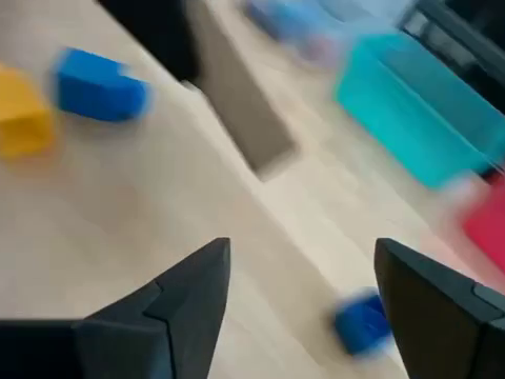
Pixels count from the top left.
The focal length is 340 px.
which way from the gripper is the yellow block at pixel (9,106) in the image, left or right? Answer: Left
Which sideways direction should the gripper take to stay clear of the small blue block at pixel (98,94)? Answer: Right
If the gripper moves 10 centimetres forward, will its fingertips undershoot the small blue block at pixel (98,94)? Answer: Yes
